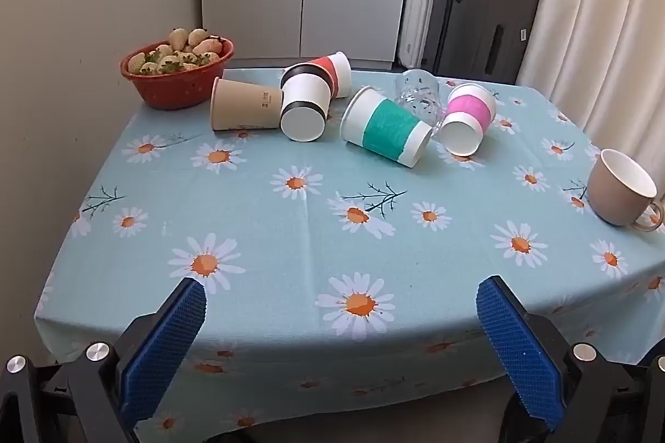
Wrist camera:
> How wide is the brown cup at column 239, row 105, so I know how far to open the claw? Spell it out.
two inches
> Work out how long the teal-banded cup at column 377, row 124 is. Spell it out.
four inches
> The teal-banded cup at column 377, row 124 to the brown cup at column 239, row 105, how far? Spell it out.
seven inches
